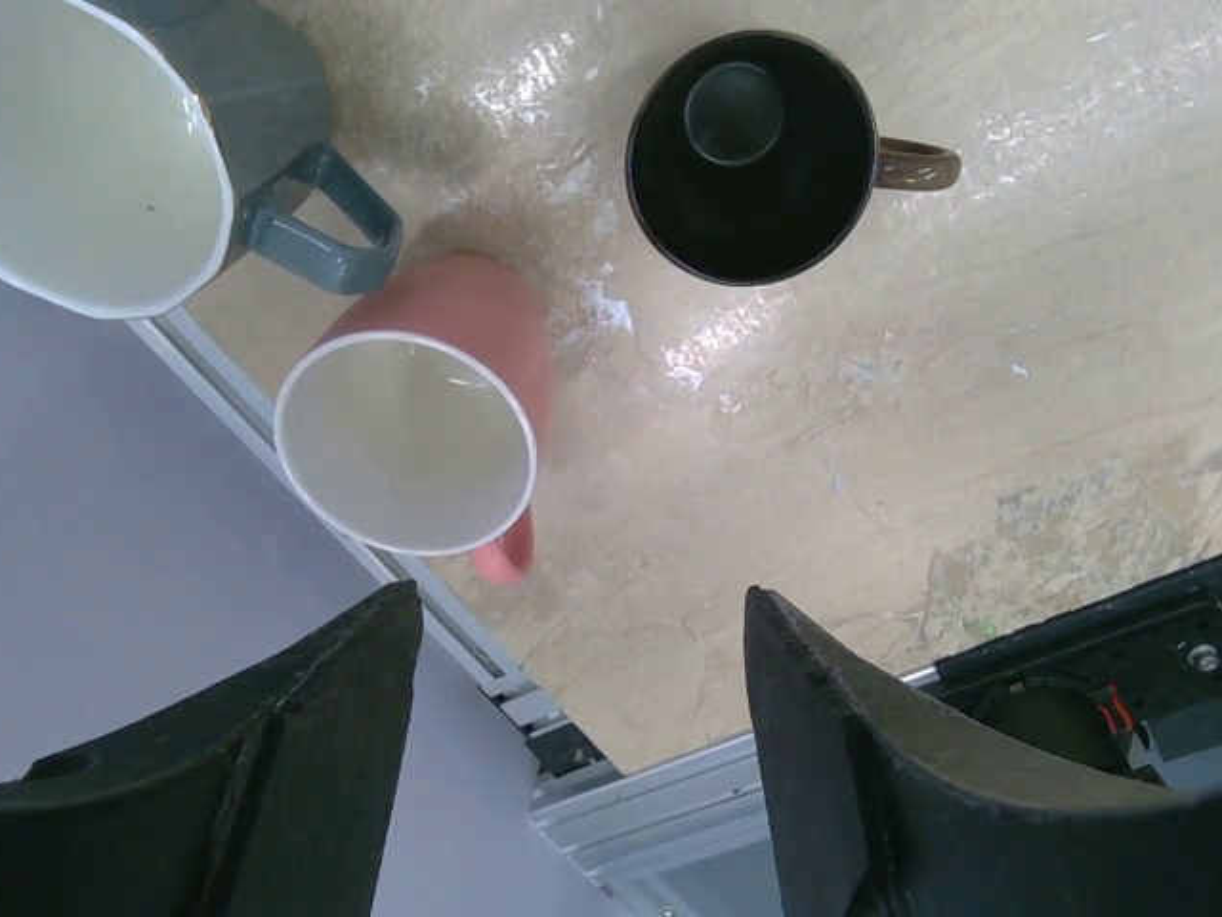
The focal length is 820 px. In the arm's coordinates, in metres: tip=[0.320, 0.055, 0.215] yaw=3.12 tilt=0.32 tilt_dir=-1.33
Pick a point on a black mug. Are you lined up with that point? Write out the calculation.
Black mug: pixel (762, 157)
Where the gripper would land: (645, 264)
Gap right in the image: about 0.041 m
Gap up in the image: about 0.044 m
Image right, in the arm's axes = (cos(yaw), sin(yaw)) = (cos(3.12), sin(3.12)) = (-1.000, 0.022)
Image up, in the arm's axes = (-sin(yaw), cos(yaw)) = (-0.022, -1.000)
Move = gap right * image right + gap up * image up = 0.041 * (-1.000, 0.022) + 0.044 * (-0.022, -1.000) = (-0.042, -0.043) m
Target = tip + move = (0.320, 0.055) + (-0.042, -0.043) = (0.278, 0.012) m
Distance to move = sqrt((-0.042)^2 + (-0.043)^2) = 0.060 m
Lined up (within 0.02 m)? 0.060 >= 0.02, so no
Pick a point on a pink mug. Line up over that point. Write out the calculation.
Pink mug: pixel (413, 396)
Where the gripper would land: (645, 264)
Gap right in the image: about -0.092 m
Gap up in the image: about -0.050 m
Image right, in the arm's axes = (cos(yaw), sin(yaw)) = (cos(3.12), sin(3.12)) = (-1.000, 0.022)
Image up, in the arm's axes = (-sin(yaw), cos(yaw)) = (-0.022, -1.000)
Move = gap right * image right + gap up * image up = -0.092 * (-1.000, 0.022) + (-0.050) * (-0.022, -1.000) = (0.093, 0.048) m
Target = tip + move = (0.320, 0.055) + (0.093, 0.048) = (0.413, 0.103) m
Distance to move = sqrt(0.093^2 + 0.048^2) = 0.105 m
Already lined up (within 0.02 m)? 0.105 >= 0.02, so no
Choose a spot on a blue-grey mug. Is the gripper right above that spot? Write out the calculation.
Blue-grey mug: pixel (109, 125)
Where the gripper would land: (645, 264)
Gap right in the image: about -0.154 m
Gap up in the image: about 0.060 m
Image right, in the arm's axes = (cos(yaw), sin(yaw)) = (cos(3.12), sin(3.12)) = (-1.000, 0.022)
Image up, in the arm's axes = (-sin(yaw), cos(yaw)) = (-0.022, -1.000)
Move = gap right * image right + gap up * image up = -0.154 * (-1.000, 0.022) + 0.060 * (-0.022, -1.000) = (0.153, -0.063) m
Target = tip + move = (0.320, 0.055) + (0.153, -0.063) = (0.473, -0.008) m
Distance to move = sqrt(0.153^2 + (-0.063)^2) = 0.165 m
Lined up (within 0.02 m)? 0.165 >= 0.02, so no
